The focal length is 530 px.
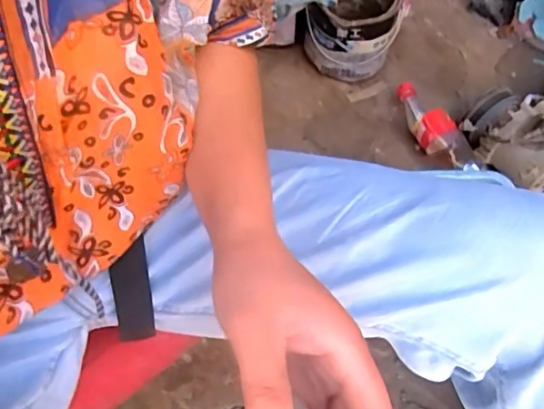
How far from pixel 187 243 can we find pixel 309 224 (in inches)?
4.18

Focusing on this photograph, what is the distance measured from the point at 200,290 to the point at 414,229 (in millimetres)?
182

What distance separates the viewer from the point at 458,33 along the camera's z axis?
1.064 m

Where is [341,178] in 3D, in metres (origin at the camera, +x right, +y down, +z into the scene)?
(0.058, -0.022, 0.445)

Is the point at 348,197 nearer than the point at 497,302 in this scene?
No

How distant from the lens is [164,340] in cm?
63.8

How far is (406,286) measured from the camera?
1.291ft

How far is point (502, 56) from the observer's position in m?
1.041

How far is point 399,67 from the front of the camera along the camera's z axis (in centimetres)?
101.2

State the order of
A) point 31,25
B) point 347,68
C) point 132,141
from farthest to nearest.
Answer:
point 347,68 → point 132,141 → point 31,25

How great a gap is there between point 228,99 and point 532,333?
27.3cm

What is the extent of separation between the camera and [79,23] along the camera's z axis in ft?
0.856

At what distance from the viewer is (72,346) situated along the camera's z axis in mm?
459

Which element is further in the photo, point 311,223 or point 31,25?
point 311,223

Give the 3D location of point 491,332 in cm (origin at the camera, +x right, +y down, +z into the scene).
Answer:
(15.9, 9.2, 39.2)

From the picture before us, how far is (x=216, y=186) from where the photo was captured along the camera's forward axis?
323 millimetres

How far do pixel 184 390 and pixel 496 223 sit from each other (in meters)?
0.507

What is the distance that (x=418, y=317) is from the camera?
1.327 feet

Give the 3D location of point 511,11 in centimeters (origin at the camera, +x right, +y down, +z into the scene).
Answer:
(47.2, -38.1, 104.2)

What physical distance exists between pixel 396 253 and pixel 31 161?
0.841 ft

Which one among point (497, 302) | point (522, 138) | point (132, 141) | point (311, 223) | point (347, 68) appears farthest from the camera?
point (347, 68)

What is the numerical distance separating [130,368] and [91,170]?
0.341 m

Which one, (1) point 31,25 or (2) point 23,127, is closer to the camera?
(1) point 31,25
